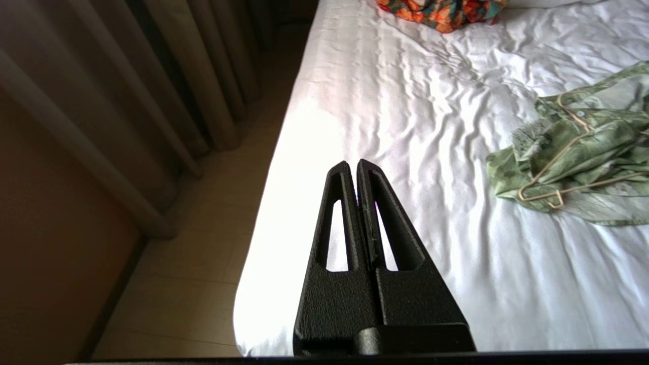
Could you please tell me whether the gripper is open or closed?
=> The gripper is closed, with its two fingers together.
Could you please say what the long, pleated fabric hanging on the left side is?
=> It is a curtain.
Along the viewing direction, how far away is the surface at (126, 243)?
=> Estimated at 114.1 centimetres.
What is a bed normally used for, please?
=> Sleeping or resting
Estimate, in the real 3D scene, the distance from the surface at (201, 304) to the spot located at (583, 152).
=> ~113.2 centimetres
